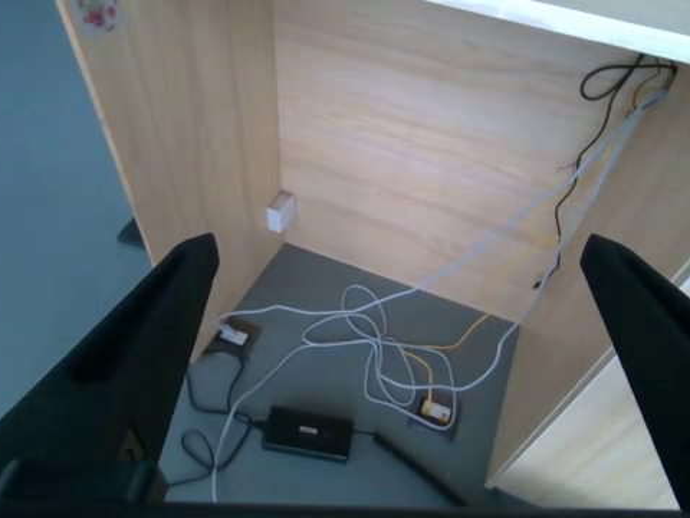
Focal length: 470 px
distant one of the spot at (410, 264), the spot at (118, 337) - The spot at (410, 264)
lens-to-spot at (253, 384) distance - 1206 millimetres
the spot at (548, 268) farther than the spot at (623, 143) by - 282 millimetres
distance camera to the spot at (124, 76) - 647 millimetres
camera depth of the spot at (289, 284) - 1391 millimetres
